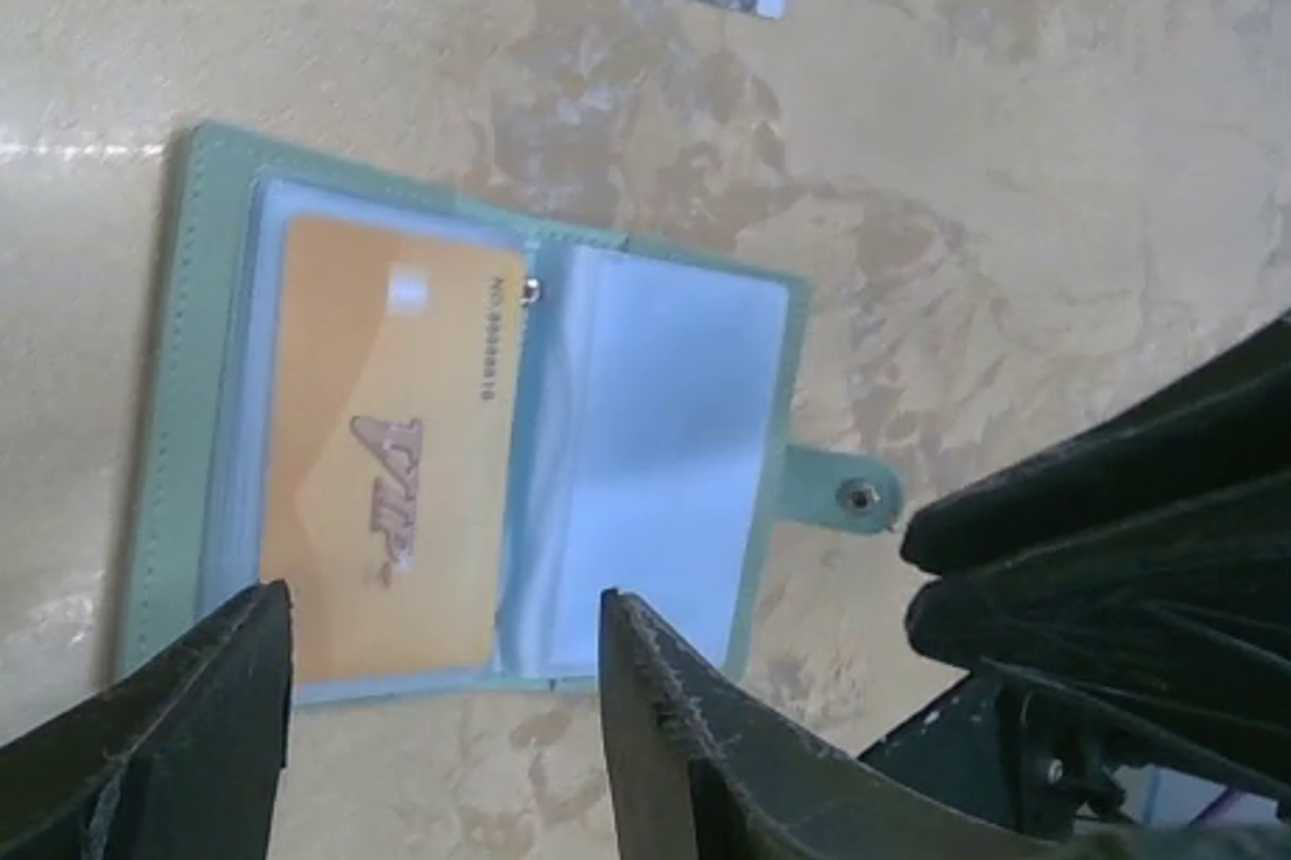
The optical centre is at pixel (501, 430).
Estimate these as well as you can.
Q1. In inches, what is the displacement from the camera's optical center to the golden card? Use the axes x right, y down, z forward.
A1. (-0.8, -0.8, 8.2)

